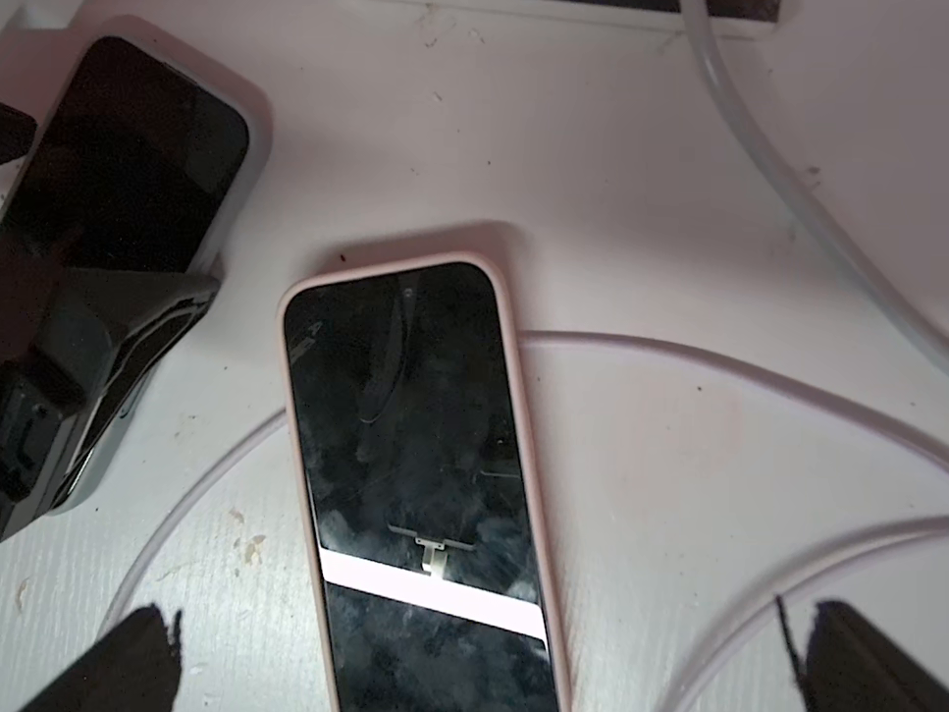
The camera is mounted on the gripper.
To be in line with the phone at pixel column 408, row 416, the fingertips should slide 0.9 in left.
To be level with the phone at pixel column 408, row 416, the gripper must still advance 4.0 in.
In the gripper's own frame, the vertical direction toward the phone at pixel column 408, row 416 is down.
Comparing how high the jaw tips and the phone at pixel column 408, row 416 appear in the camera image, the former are lower.
